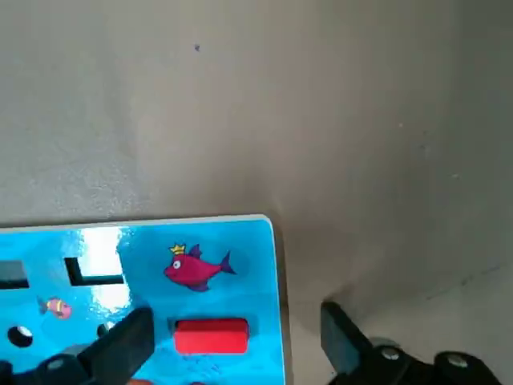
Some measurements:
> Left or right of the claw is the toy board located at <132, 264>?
left
